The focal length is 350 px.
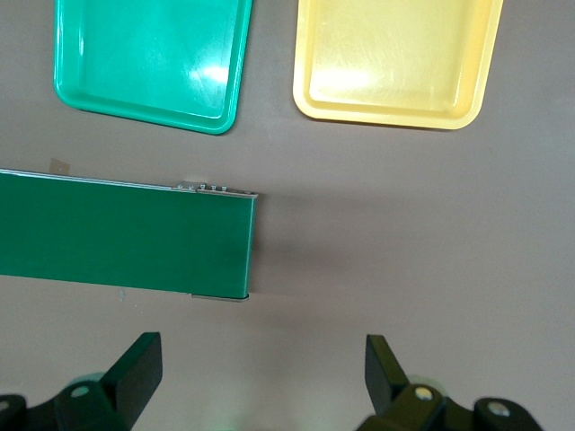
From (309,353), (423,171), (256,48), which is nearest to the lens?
(256,48)

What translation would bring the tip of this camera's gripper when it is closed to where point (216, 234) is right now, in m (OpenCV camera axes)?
(-0.091, -0.035, 0.321)

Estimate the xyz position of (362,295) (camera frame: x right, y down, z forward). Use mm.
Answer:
(122, 132, 582)

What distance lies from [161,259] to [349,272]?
29.2 cm

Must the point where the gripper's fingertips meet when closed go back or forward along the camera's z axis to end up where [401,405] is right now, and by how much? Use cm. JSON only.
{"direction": "back", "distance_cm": 6.4}

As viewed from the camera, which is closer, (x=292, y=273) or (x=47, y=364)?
(x=292, y=273)

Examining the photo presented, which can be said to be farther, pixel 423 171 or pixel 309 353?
pixel 309 353

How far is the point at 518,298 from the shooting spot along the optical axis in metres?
0.585

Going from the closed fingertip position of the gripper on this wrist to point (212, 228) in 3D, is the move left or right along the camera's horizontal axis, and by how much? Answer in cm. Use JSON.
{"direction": "left", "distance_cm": 9.6}

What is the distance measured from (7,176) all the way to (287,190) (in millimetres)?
380

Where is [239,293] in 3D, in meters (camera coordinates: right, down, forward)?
(-0.073, 0.111, 0.507)

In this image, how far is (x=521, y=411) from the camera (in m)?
0.096

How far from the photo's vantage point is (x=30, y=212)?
1.545 ft

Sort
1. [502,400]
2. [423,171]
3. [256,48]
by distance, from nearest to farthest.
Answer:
[502,400]
[256,48]
[423,171]

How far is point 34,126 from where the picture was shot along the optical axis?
512 millimetres

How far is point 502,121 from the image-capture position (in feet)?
1.688

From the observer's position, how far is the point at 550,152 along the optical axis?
0.526 meters

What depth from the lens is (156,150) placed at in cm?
52.2

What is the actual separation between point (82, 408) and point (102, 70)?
0.517 m

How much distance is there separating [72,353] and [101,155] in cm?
35.7

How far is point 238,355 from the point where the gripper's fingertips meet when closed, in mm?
487

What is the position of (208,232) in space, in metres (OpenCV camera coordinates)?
(-0.112, 0.021, 0.483)

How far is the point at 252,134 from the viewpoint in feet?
1.696

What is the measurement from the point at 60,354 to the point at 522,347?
2.673 ft

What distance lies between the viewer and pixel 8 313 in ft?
1.923

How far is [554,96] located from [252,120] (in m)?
0.445

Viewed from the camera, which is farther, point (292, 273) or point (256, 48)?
point (292, 273)
